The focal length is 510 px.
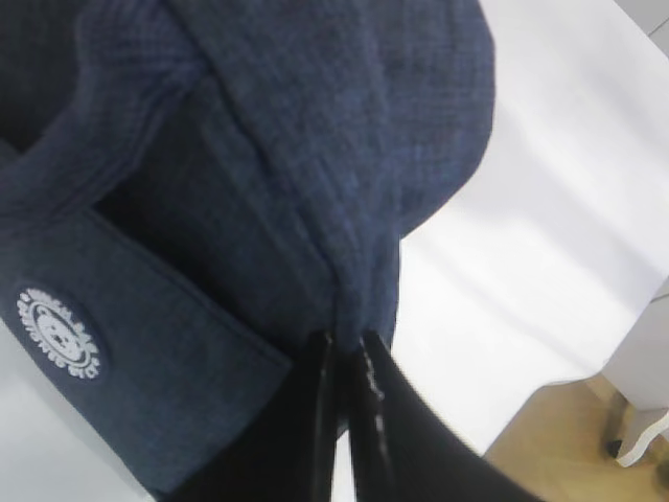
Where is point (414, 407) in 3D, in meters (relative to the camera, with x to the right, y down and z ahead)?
(0.014, 0.030, 0.090)

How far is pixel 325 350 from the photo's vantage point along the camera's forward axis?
3.83 inches

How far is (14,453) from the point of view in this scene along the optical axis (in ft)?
0.58

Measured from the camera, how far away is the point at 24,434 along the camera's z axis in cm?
18.1

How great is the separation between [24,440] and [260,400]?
0.385 feet

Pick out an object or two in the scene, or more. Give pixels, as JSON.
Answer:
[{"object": "white emblem", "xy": [58, 333]}]

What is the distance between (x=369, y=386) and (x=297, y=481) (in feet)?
0.09

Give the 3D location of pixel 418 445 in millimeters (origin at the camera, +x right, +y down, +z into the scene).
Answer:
(13, 32, 79)

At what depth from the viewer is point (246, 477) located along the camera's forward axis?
0.07m

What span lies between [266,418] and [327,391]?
0.044 feet

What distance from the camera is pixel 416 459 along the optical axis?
75 millimetres

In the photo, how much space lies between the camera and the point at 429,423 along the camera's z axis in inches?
3.38

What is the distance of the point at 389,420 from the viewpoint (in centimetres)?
8.6

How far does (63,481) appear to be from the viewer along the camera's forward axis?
181 millimetres
